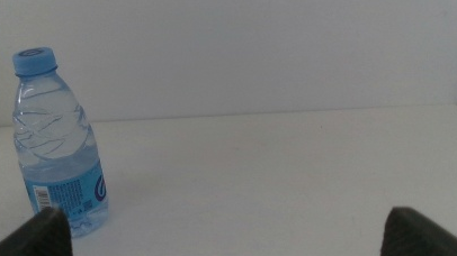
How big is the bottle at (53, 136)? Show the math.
Real span ≈ 16.3 cm
Endpoints: (34, 48), (76, 236)
Span in the image = sqrt((76 - 34)^2 + (236 - 48)^2) = 193 px
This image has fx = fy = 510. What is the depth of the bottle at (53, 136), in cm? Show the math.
Depth = focal length * real span / span in the image = 510 * 16.3 / 193 = 43.1 cm
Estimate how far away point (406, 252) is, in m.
0.104
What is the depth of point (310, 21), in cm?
59.1
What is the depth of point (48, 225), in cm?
10.4
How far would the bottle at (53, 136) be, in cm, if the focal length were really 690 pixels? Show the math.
Depth = focal length * real span / span in the image = 690 * 16.3 / 193 = 58.3 cm
